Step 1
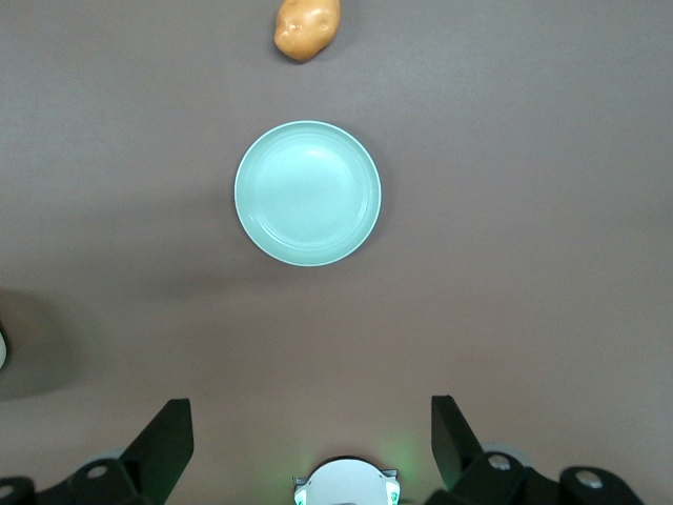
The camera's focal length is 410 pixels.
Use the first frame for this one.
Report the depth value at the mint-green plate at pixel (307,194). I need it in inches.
Roughly 22.1 inches.
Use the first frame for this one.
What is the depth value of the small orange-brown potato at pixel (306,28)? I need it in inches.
Roughly 18.2 inches.
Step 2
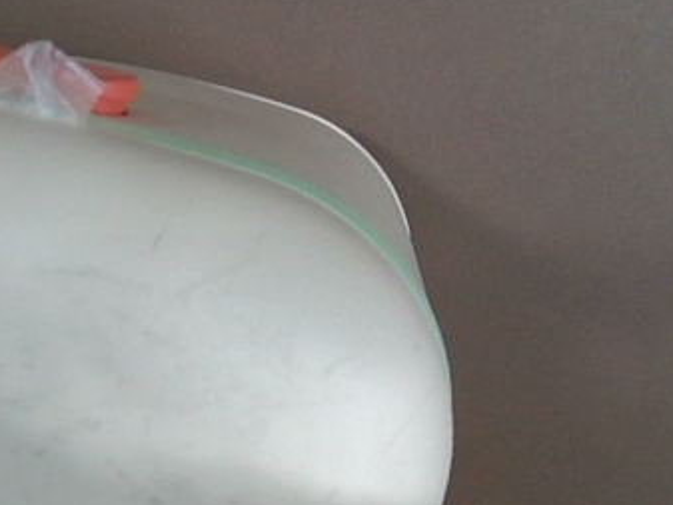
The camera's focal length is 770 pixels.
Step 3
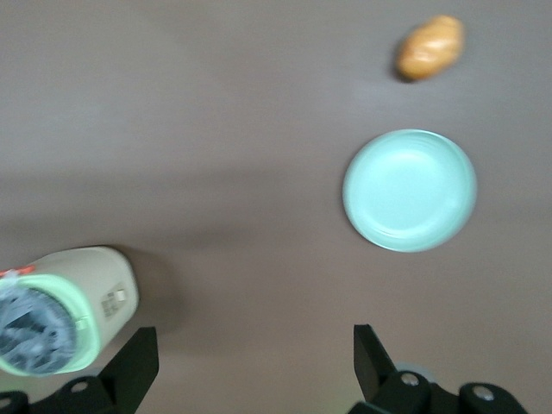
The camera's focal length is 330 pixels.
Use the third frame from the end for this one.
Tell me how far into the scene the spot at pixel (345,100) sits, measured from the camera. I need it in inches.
Roughly 21.0 inches.
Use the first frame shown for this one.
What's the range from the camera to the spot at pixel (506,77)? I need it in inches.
Roughly 20.9 inches.
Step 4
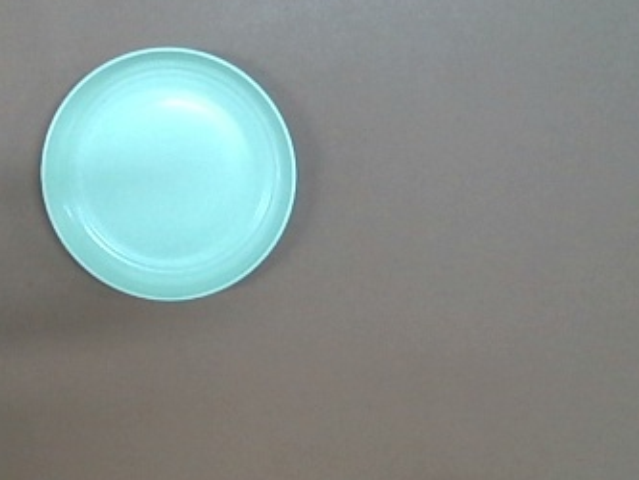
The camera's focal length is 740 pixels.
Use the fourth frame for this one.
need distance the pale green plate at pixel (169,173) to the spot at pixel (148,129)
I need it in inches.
Roughly 1.5 inches.
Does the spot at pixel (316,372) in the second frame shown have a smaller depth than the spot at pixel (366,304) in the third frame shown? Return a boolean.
True
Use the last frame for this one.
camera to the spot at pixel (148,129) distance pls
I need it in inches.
Roughly 22.4 inches.
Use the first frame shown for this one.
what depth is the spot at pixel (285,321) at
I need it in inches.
Roughly 24.7 inches.
